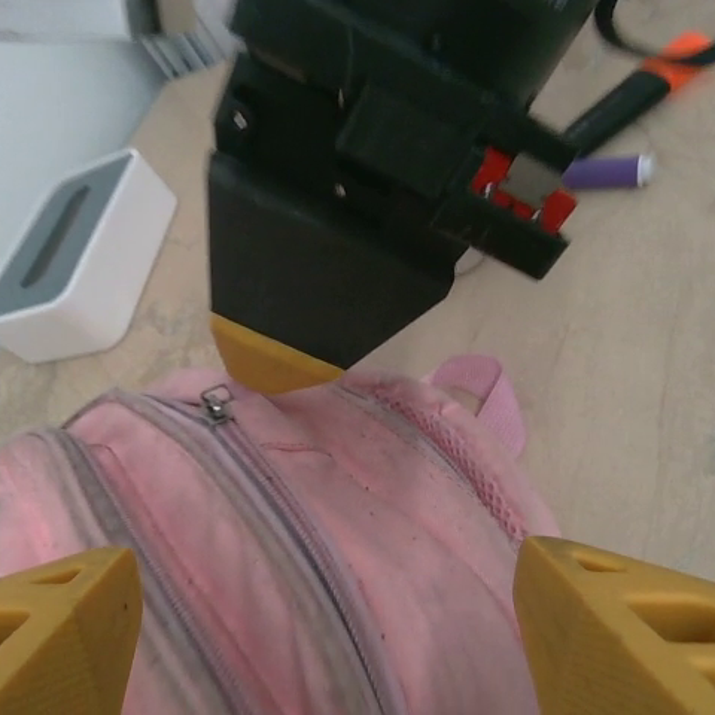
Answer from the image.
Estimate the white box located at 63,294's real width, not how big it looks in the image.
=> 19.9 centimeters
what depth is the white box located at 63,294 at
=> 42.7 centimeters
